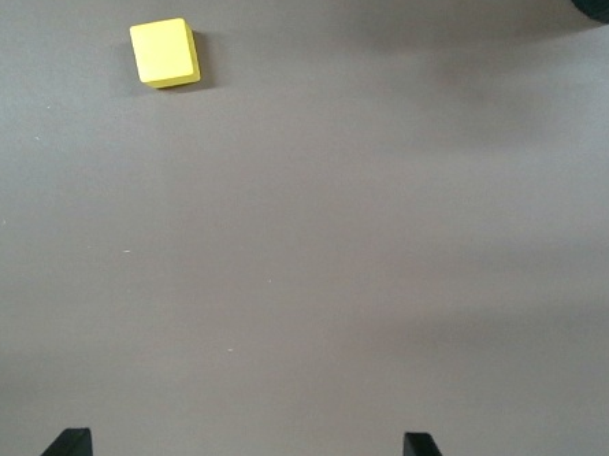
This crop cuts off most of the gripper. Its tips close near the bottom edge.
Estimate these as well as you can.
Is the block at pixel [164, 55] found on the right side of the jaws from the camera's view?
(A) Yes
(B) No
(B) No
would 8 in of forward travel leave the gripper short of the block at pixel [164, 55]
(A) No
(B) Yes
(B) Yes
